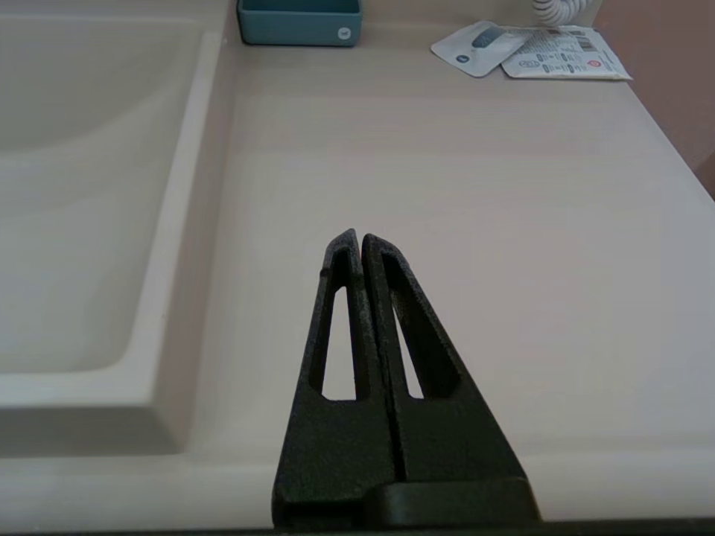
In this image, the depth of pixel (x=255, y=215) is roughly 33.3 centimetres.
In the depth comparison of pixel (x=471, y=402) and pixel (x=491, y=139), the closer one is pixel (x=471, y=402).
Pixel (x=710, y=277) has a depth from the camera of 32.8 centimetres.
